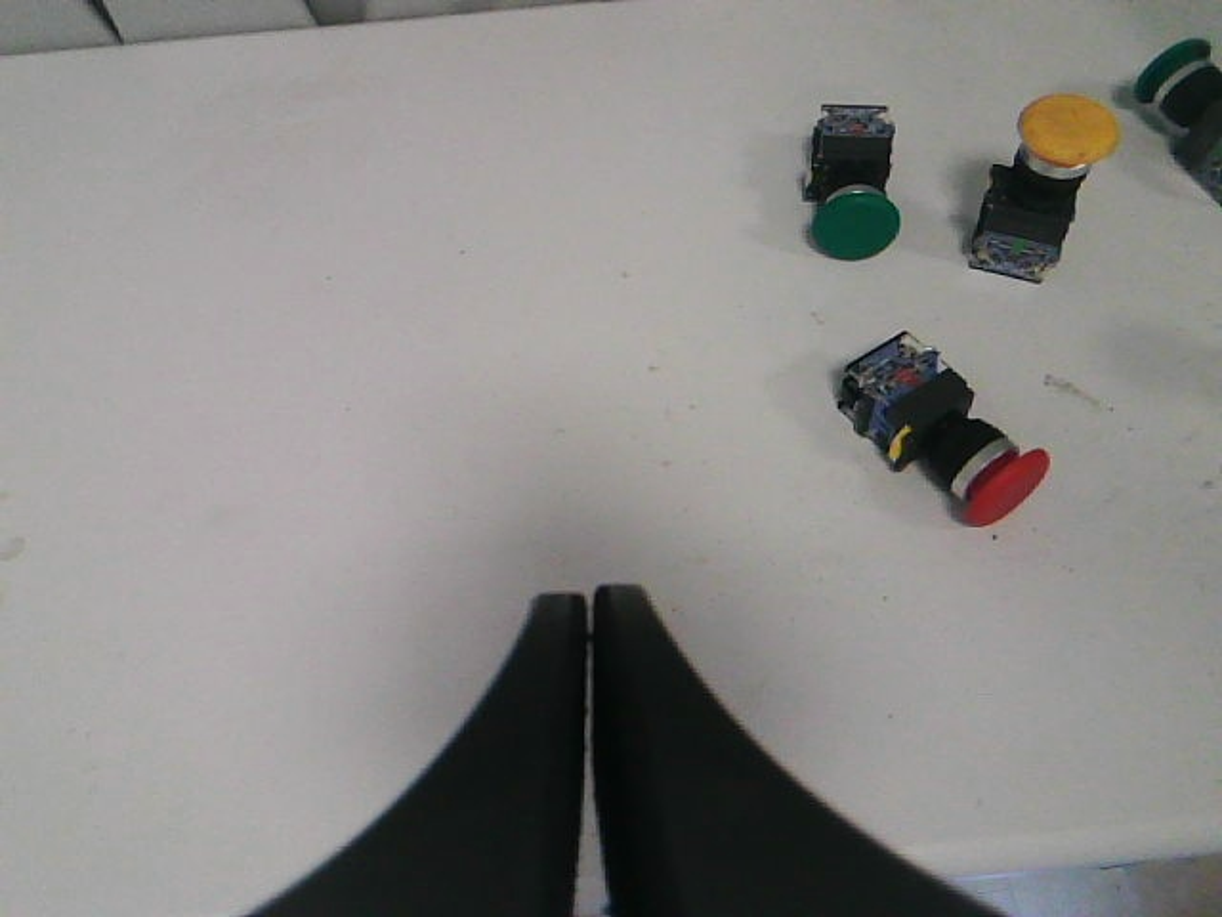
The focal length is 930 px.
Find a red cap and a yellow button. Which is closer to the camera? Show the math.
Red cap: at (1007, 482), depth ≈ 34.1 cm
Yellow button: at (1072, 132), depth ≈ 37.9 cm
Depths: 34.1 < 37.9
Answer: red cap
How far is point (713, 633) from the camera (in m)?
0.346
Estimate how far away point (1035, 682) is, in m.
0.333
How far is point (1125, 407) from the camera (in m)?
0.400
